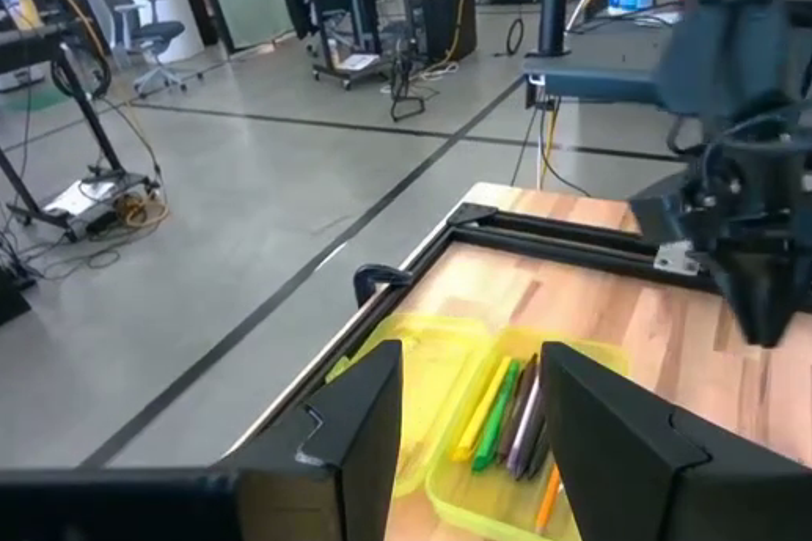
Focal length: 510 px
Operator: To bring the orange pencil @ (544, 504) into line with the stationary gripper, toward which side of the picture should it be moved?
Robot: Left.
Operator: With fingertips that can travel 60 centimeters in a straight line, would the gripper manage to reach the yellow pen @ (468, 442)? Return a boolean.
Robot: True
